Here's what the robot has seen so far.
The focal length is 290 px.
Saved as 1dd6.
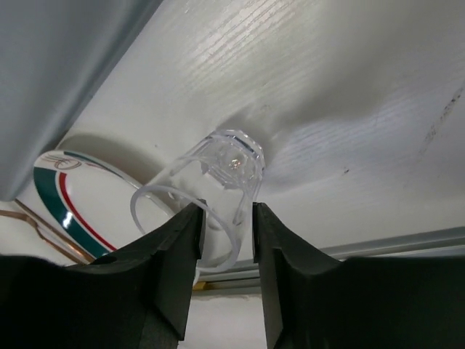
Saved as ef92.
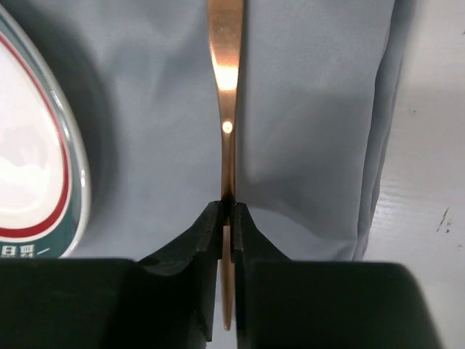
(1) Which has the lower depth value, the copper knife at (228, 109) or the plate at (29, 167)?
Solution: The copper knife
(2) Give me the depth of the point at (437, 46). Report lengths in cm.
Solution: 10.6 cm
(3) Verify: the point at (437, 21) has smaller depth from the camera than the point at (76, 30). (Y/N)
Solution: Y
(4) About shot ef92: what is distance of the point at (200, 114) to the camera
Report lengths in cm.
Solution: 13.7 cm
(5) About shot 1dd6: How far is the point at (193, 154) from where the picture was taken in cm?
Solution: 16.1 cm
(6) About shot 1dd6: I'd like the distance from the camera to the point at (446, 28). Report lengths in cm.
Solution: 11.3 cm
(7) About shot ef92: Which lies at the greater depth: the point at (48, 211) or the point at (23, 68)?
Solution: The point at (48, 211)
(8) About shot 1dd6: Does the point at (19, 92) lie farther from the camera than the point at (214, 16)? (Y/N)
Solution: Y
